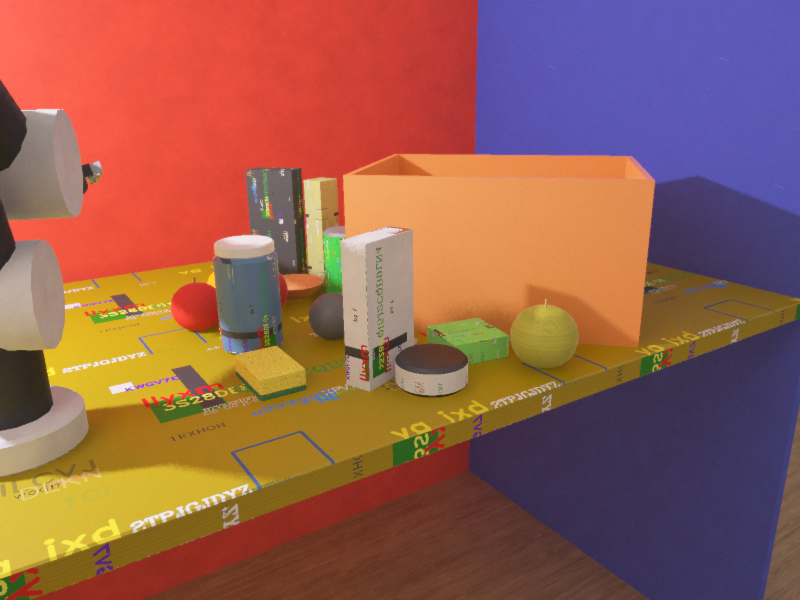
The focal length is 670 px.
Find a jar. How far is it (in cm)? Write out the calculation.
Location: (247, 293)
Edge pixels: (216, 297), (279, 291)
Size in the image = √((279 − 216)² + (297 − 291)²) = 63 px
Actual size ≈ 7.9 cm
Distance = focal length × actual size / size in the image = 670 × 7.9 / 63 = 84.0 cm
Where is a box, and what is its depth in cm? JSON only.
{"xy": [319, 219], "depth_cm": 114.0}
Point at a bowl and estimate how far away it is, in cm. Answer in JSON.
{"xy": [302, 283], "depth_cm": 116.1}
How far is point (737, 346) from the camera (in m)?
1.178
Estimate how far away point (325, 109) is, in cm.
142.8
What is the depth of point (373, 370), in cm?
76.5
